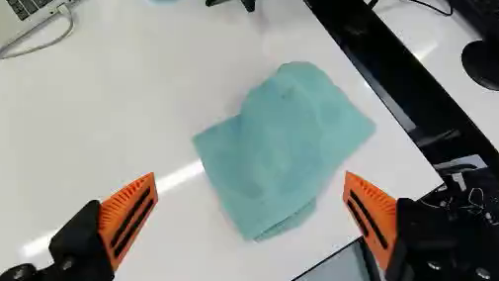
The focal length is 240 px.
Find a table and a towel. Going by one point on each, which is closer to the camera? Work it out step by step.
Table: at (100, 111), depth ~ 35.3 cm
Towel: at (284, 143), depth ~ 31.8 cm
Compare the depths: 31.8 < 35.3
Answer: towel
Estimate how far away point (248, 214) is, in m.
0.295
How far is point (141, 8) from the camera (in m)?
0.414
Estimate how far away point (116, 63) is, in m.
0.379
